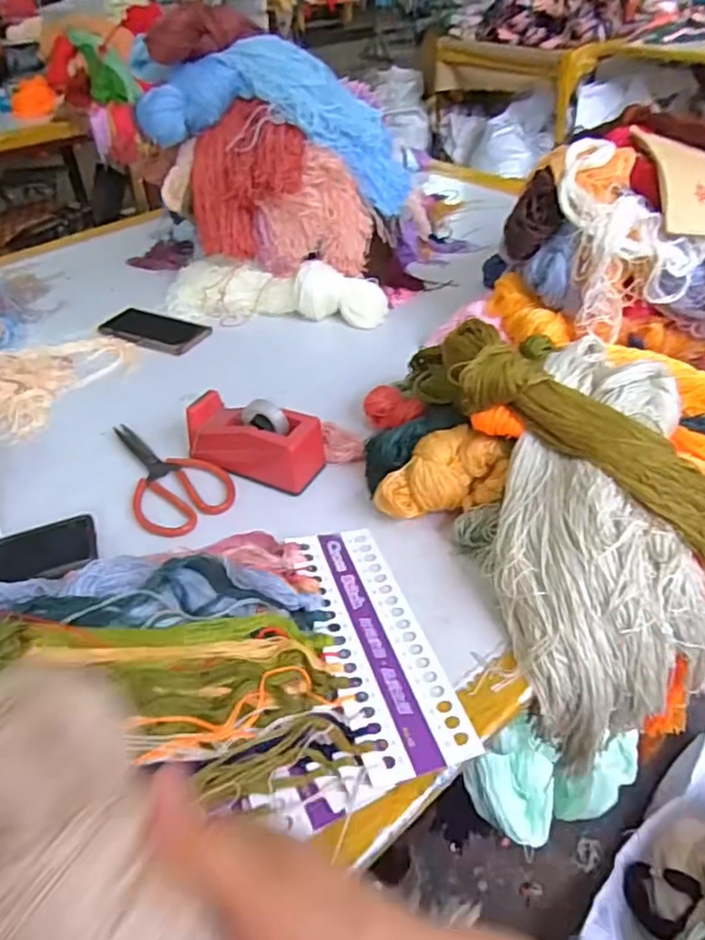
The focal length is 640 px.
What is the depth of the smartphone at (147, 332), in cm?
94.1
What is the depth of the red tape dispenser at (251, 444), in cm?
68.5
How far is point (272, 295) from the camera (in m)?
0.932
